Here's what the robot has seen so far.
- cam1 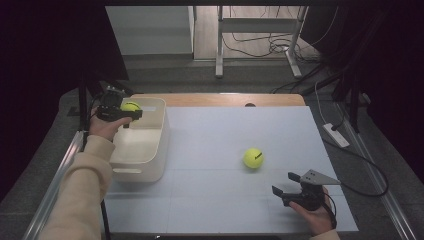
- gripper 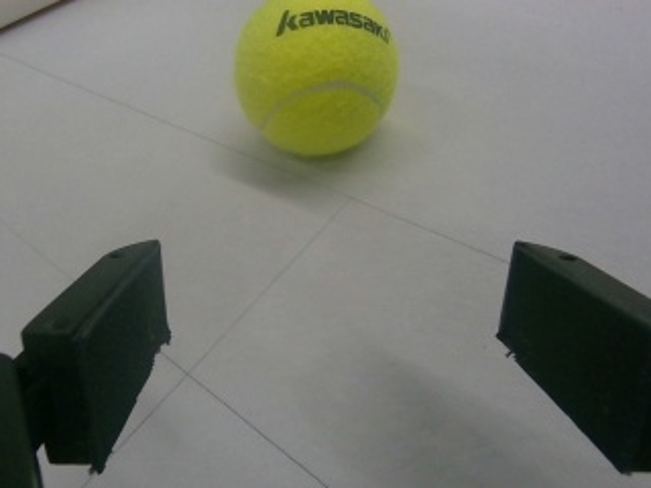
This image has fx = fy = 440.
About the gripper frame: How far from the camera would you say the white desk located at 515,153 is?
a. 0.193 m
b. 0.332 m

a. 0.193 m

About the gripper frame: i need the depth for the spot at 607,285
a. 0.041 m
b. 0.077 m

b. 0.077 m

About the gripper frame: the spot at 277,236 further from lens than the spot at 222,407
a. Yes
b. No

a. Yes

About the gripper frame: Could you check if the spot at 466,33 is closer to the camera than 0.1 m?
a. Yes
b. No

b. No

